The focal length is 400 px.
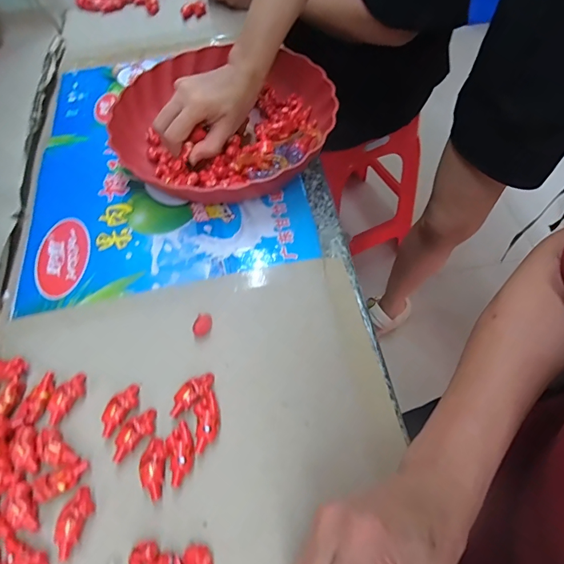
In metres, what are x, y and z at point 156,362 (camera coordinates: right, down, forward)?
(-0.106, 0.068, 0.339)

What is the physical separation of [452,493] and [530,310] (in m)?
0.15

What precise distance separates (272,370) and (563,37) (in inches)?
18.48

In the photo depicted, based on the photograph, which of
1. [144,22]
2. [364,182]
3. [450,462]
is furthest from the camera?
[364,182]

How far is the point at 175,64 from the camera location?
496 mm

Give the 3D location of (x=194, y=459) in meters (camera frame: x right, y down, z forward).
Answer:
(-0.064, 0.129, 0.289)

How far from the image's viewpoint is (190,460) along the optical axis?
28.7 centimetres

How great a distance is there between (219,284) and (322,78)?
271mm

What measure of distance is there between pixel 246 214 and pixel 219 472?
0.802 feet

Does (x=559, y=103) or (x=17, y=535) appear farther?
(x=559, y=103)

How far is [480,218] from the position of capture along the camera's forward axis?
63.7 cm

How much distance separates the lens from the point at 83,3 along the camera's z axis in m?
0.67

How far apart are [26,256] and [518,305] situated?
457 millimetres

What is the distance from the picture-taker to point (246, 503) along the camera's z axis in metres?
0.28

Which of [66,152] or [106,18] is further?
[106,18]

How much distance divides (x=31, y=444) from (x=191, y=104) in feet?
1.09

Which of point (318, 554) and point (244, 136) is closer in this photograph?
point (318, 554)

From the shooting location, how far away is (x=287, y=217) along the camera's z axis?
0.42m

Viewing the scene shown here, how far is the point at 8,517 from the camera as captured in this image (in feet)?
0.90

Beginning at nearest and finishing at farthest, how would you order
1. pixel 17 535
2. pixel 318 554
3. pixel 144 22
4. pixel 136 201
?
pixel 318 554 → pixel 17 535 → pixel 136 201 → pixel 144 22

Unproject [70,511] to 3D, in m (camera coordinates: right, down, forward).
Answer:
(-0.144, 0.156, 0.271)

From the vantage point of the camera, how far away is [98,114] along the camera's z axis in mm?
523

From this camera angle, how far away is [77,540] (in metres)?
0.27
